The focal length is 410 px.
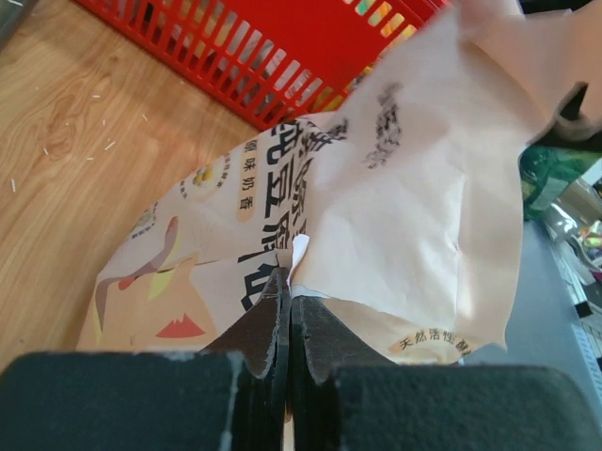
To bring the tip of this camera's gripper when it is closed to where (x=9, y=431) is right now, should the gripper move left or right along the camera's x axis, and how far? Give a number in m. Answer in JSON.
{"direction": "left", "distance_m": 0.018}

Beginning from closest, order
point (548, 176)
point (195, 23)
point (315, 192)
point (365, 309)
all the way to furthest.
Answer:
point (365, 309) → point (315, 192) → point (195, 23) → point (548, 176)

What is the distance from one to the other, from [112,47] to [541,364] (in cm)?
71.6

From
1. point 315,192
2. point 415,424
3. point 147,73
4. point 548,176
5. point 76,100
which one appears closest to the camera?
point 415,424

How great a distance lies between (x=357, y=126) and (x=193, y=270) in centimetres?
10.5

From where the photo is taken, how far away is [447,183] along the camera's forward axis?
5.59 inches

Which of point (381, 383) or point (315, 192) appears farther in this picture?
point (315, 192)

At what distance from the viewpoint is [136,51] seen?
0.46 metres

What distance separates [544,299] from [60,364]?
844mm

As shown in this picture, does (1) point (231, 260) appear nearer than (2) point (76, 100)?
Yes

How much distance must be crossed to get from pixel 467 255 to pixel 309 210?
0.06 metres

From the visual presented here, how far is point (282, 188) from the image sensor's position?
0.642 feet

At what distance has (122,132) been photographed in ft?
1.27

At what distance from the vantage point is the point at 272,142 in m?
0.22

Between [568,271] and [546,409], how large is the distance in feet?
3.36

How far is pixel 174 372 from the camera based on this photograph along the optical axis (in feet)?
0.11

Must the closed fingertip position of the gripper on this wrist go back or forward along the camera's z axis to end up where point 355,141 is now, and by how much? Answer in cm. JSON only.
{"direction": "forward", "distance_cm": 2.1}

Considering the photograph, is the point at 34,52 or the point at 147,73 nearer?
the point at 34,52

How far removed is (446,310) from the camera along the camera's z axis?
0.13 metres

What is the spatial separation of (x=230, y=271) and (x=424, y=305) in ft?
0.30

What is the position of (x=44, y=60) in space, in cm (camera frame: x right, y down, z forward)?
(-24.3, -15.6, 37.9)

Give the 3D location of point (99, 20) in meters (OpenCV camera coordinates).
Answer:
(-0.226, -0.230, 0.449)

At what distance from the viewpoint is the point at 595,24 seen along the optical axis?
0.475 ft

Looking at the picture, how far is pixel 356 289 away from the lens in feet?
0.43

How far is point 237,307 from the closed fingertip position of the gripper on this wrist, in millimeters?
36

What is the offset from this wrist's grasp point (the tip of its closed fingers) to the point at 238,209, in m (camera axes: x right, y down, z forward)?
(-0.028, -0.027, 0.060)

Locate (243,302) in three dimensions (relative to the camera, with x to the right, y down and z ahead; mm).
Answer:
(-25, 33, 172)
